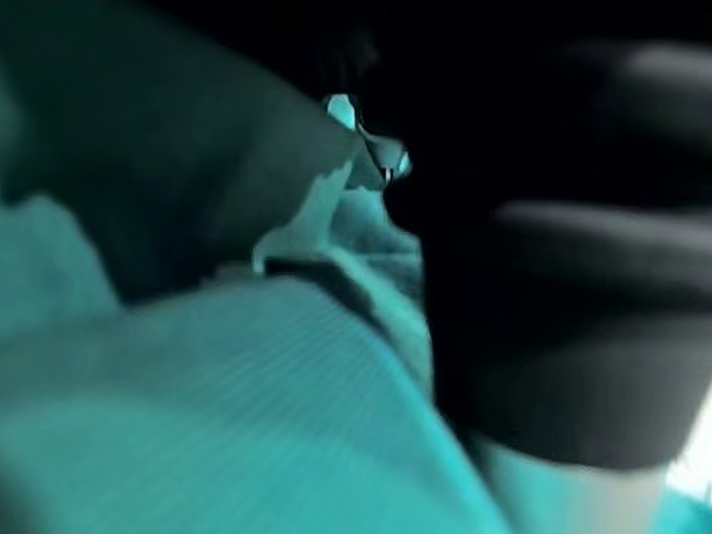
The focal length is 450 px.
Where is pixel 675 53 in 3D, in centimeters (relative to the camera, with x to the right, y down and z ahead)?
(5.3, -3.5, 7.9)

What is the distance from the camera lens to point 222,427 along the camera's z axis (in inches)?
3.62

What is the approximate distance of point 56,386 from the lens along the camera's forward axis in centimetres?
8.6

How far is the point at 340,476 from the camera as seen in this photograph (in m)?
0.09

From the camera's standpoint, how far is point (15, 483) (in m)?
0.07

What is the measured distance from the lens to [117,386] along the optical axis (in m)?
0.09

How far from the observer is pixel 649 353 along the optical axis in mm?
80

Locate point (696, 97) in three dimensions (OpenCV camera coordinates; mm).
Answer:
(57, -28, 80)

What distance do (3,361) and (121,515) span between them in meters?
0.04

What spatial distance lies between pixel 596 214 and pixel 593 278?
12 mm

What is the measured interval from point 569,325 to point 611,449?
33 mm

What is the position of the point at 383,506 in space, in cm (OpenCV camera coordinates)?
(0.6, 5.0, 9.4)

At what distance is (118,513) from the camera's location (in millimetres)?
75

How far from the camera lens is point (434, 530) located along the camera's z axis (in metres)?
0.10

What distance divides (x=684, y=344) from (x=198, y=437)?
90 mm

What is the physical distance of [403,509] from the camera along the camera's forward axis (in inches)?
3.73

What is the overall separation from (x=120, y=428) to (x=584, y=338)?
87 mm
